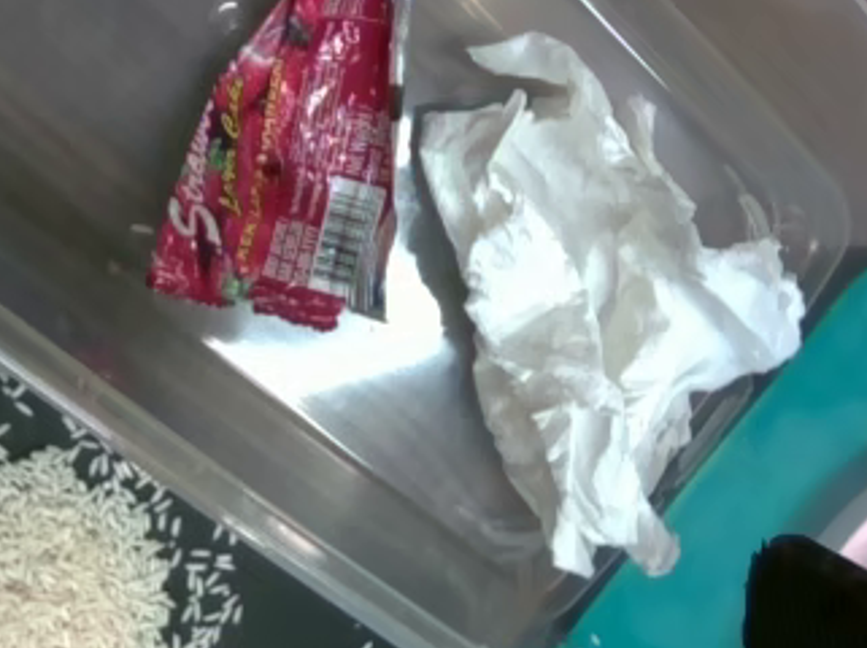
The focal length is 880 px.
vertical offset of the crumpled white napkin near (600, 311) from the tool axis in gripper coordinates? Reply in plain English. The TCP, moving up or down in the gripper frame to center on the crumpled white napkin near (600, 311), needs to go 56 millimetres down.
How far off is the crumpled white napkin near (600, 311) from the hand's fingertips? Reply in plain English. The distance separating the crumpled white napkin near (600, 311) from the fingertips is 184 millimetres.
